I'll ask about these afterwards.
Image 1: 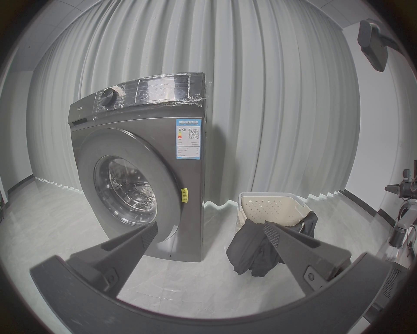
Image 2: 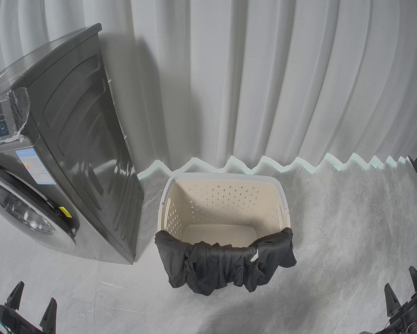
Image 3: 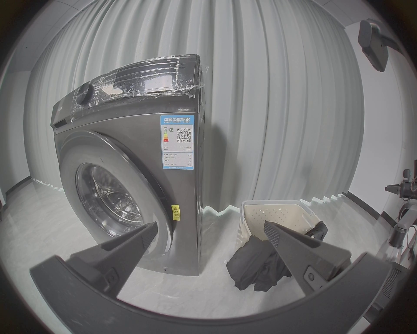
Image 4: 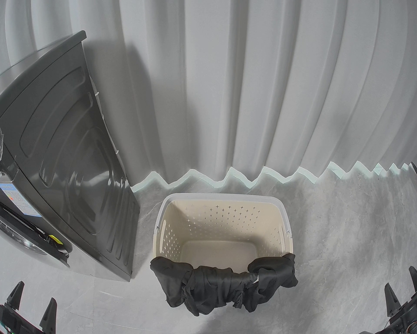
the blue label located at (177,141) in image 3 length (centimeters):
11.0
